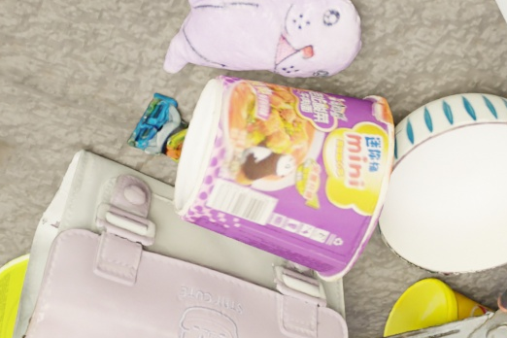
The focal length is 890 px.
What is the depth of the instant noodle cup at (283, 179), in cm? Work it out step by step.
Endpoints: (182, 142), (382, 199)
Actual span ~ 11.9 cm
Span in the image = sqrt((382 - 182)**2 + (199 - 142)**2) = 208 px
Depth = focal length * actual span / span in the image = 890 * 11.9 / 208 = 50.9 cm
